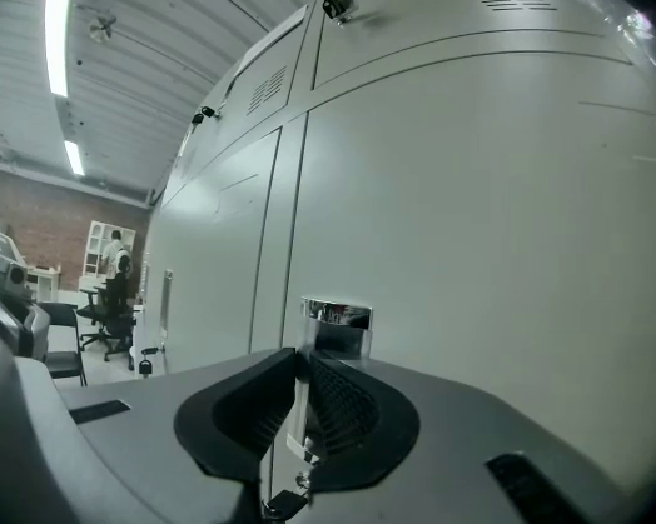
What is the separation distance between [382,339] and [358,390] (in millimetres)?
26

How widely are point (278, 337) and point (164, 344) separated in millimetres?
281

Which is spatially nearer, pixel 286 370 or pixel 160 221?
pixel 286 370

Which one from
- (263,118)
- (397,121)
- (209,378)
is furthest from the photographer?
(263,118)

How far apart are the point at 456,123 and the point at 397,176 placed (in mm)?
41

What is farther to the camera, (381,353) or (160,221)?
(160,221)

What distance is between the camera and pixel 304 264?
0.108 m

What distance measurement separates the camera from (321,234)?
0.105 meters

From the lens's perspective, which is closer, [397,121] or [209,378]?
[209,378]

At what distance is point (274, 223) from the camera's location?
5.02 inches

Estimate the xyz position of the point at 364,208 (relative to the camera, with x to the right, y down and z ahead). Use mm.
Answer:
(19, -27, 93)

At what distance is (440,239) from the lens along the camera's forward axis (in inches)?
2.87

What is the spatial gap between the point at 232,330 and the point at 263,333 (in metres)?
0.040

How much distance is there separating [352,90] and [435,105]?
0.064 m

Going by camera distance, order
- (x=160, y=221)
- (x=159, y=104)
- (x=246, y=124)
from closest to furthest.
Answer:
1. (x=246, y=124)
2. (x=160, y=221)
3. (x=159, y=104)

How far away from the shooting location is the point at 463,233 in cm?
6.8

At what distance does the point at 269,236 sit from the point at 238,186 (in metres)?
0.083

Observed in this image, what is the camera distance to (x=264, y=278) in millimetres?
125

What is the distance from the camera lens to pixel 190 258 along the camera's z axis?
0.209 m

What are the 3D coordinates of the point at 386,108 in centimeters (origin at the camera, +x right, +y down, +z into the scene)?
(3.7, -9.0, 9.2)

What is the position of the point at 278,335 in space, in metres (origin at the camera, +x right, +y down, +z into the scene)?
(-0.030, 0.046, 0.111)

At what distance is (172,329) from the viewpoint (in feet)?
0.722

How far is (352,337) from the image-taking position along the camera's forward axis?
0.100 m
